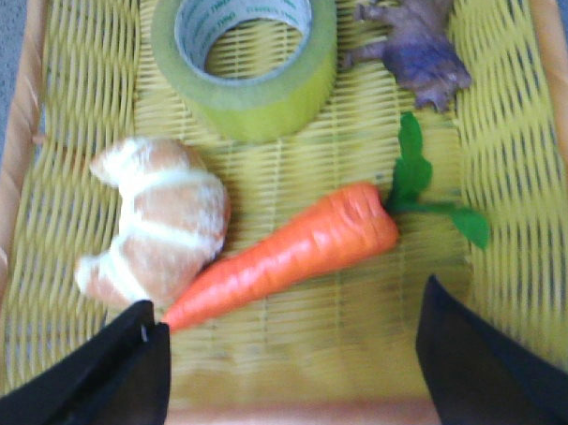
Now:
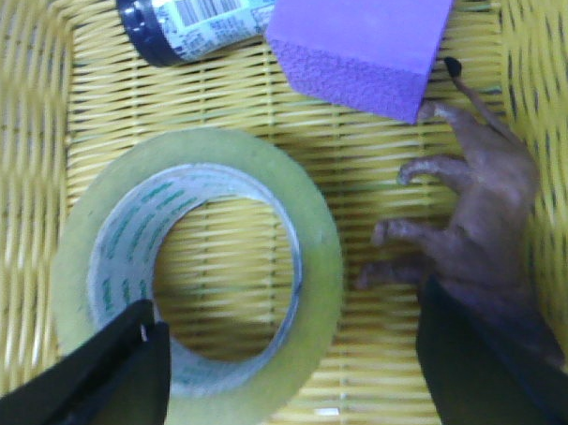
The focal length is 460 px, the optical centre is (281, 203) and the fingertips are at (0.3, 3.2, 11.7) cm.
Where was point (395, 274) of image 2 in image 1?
[368, 52]
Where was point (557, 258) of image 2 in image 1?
[466, 18]
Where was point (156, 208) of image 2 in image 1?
[211, 8]
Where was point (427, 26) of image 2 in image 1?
out of view
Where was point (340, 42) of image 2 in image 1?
out of view
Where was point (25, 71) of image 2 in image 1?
out of view
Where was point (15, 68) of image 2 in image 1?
out of view
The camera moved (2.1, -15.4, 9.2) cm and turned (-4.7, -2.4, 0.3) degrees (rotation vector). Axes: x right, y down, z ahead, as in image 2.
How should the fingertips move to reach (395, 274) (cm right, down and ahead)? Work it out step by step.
In image 1: (368, 52)
Lens distortion: small
Corrected for the turn = (368, 52) rotated by (4.7, 2.4, -0.3) degrees = (390, 7)
Shift in y = 7 - 274 = -267 px
Pixels from centre = 7 - 203 = -196 px
Depth = (focal length × move down - pixels from centre × move ahead) / shift = (460 × (-15.4) - (-196) × 9.2) / (-267) = (-7084 - (-1803.2)) / (-267) = -5280.8 / (-267) = 19.8 cm
Right of the camera = (x - centre x) × depth / focal length = (395 - 281) × 19.8 / 460 = 4.9 cm
Down from the camera = (y - centre y) × depth / focal length = (274 - 203) × 19.8 / 460 = 3.1 cm
From the fingertips = (right, down, depth) - fingertips = (4.9, 3.1, 19.8) - (0.3, 3.2, 11.7) = (4.6, -0.1, 8.1) cm
If I closed now, would that point be between the fingertips? no
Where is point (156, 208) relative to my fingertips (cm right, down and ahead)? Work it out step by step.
In image 1: (211, 8)
Lens distortion: small
Corrected for the turn = (211, 8) rotated by (4.7, 2.4, -0.3) degrees = (227, -37)
Shift in y = -37 - 208 = -245 px
Pixels from centre = -37 - 203 = -240 px
Depth = (focal length × move down - pixels from centre × move ahead) / shift = (460 × (-15.4) - (-240) × 9.2) / (-245) = (-7084 - (-2208)) / (-245) = -4876 / (-245) = 19.9 cm
Right of the camera = (x - centre x) × depth / focal length = (156 - 281) × 19.9 / 460 = -5.4 cm
Down from the camera = (y - centre y) × depth / focal length = (208 - 203) × 19.9 / 460 = 0.2 cm
From the fingertips = (right, down, depth) - fingertips = (-5.4, 0.2, 19.9) - (0.3, 3.2, 11.7) = (-5.7, -3.0, 8.2) cm
If I closed now, would that point be between the fingertips? no
